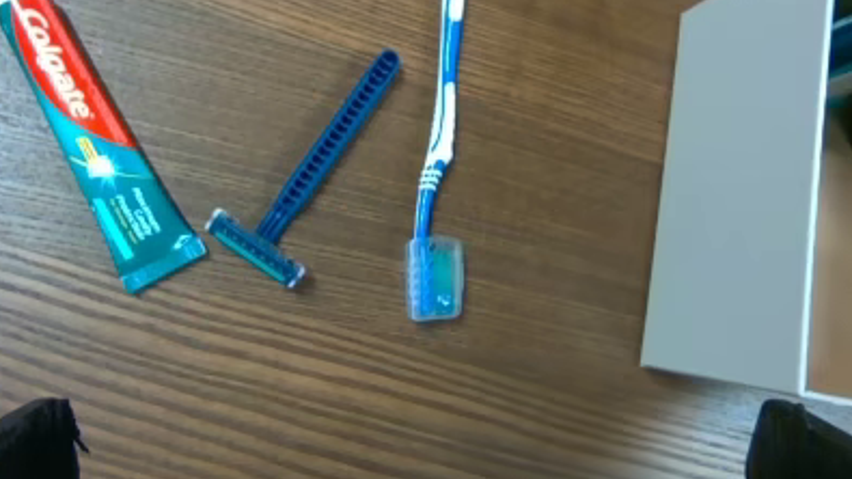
Operator: Which edge of the image, right or left, is the toothpaste tube closer to than the gripper is?
Robot: left
Operator: If you faced the camera, which of your ears, left or right, would be farther from the toothpaste tube?
Robot: left
